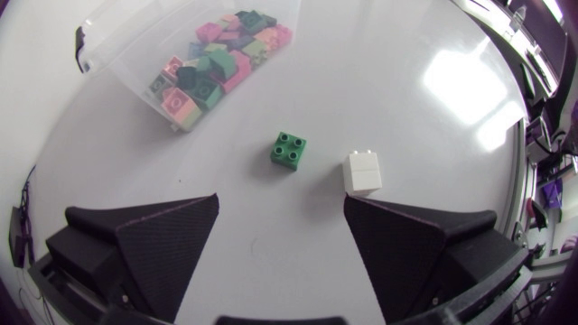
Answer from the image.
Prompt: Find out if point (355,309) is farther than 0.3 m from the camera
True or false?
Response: False

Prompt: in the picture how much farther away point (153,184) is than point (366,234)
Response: 0.150 m

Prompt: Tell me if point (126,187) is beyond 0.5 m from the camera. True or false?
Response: False

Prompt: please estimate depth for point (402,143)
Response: 0.236 m

